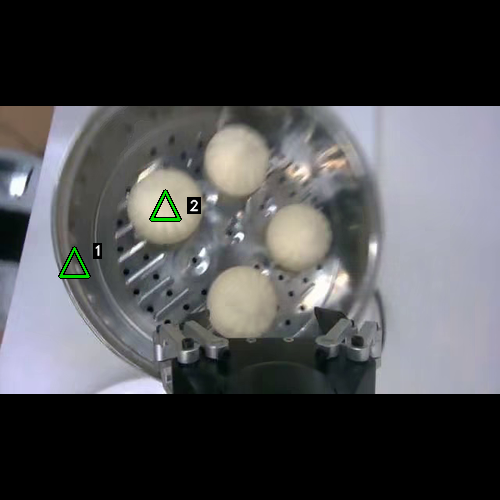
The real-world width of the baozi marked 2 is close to 7.3 centimeters.
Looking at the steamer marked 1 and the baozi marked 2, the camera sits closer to the steamer.
